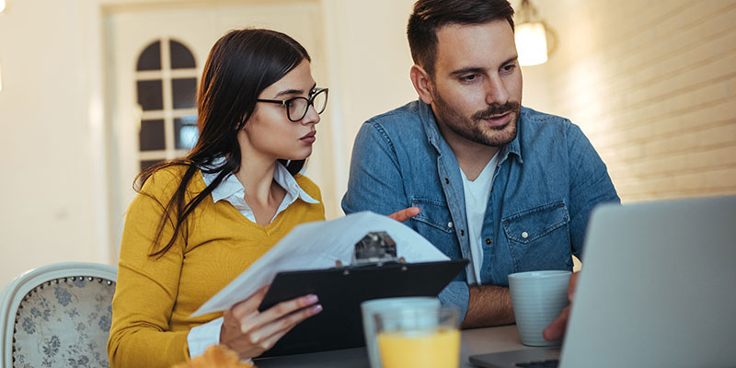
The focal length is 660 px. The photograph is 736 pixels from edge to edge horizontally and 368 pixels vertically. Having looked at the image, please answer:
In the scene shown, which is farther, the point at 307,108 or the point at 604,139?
the point at 604,139

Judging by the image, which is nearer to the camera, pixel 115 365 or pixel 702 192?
pixel 115 365

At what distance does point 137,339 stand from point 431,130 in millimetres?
831

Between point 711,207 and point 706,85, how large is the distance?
5.84 ft

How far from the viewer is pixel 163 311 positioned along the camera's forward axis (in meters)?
1.18

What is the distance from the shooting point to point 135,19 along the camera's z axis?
3.66 meters

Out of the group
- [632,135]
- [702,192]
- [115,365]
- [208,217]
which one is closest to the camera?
[115,365]

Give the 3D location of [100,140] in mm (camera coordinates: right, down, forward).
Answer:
(-1418, -232, 3490)

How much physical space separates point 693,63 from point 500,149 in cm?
113

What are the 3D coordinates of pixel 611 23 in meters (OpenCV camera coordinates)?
(1.07, -0.70, 2.88)

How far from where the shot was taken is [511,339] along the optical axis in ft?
3.36

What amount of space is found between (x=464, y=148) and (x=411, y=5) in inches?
88.7

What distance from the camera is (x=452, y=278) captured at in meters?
0.87

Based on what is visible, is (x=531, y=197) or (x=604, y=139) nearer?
(x=531, y=197)

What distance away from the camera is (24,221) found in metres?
3.47

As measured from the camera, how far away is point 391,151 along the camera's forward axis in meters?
1.53

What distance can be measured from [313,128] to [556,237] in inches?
23.5

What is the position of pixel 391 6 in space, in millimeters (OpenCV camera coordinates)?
(130, -982, 3646)

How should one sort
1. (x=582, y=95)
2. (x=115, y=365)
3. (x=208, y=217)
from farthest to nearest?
(x=582, y=95) → (x=208, y=217) → (x=115, y=365)

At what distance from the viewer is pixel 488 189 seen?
1.54 meters

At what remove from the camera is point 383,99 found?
3576 millimetres

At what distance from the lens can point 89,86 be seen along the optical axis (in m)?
3.52

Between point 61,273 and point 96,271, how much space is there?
7cm
